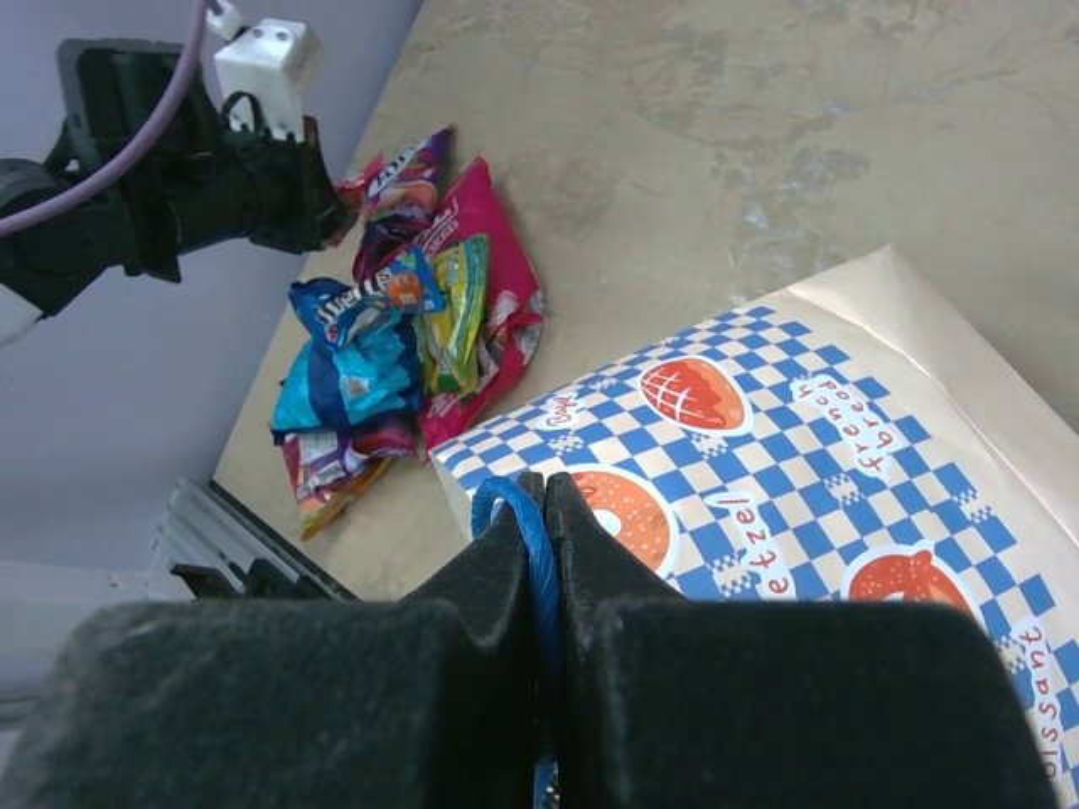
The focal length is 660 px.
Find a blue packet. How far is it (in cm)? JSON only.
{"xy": [334, 310], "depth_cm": 56.9}
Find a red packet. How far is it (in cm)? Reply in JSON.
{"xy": [469, 211], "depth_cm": 63.4}
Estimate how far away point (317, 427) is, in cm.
62.8
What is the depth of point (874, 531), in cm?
25.1
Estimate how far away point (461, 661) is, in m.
0.04
